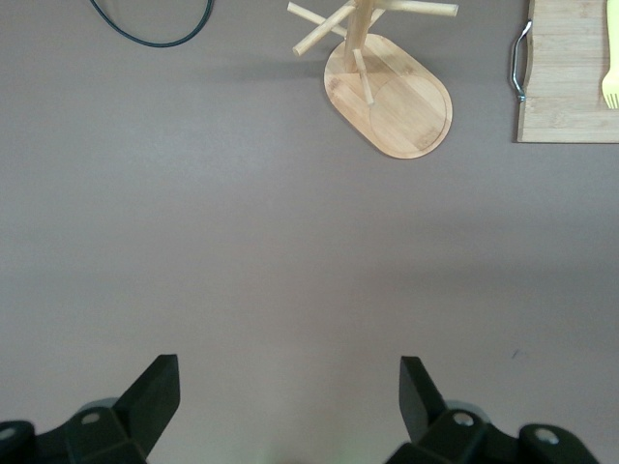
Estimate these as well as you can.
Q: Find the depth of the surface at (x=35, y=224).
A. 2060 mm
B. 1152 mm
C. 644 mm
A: C
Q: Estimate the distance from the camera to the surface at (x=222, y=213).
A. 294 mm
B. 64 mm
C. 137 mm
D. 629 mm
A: D
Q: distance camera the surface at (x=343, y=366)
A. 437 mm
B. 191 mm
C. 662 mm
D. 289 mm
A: C
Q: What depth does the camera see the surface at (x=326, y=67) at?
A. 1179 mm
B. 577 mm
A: B
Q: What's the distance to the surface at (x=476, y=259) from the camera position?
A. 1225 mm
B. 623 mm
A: B
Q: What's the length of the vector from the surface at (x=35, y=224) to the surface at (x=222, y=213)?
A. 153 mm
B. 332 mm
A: B
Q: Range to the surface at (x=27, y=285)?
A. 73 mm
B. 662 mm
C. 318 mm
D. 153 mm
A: B
